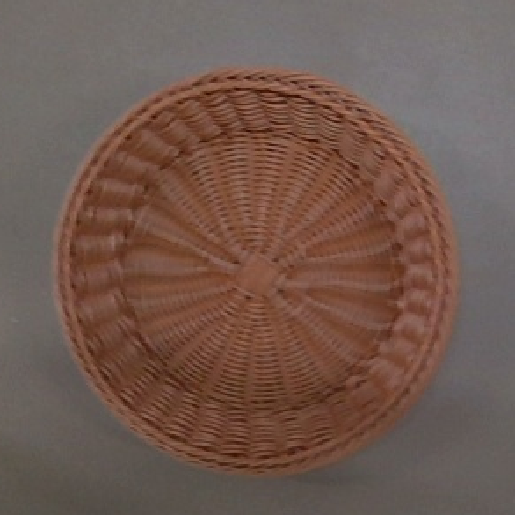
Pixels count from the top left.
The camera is 54.3 centimetres above the tabletop.
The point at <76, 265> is 4.8 centimetres above the tabletop.
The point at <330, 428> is 3.8 centimetres above the tabletop.
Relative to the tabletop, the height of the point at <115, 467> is 0.0 centimetres.
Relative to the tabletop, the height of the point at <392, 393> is 4.6 centimetres.
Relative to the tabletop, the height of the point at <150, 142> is 3.7 centimetres.
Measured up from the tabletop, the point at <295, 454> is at 5.0 centimetres.
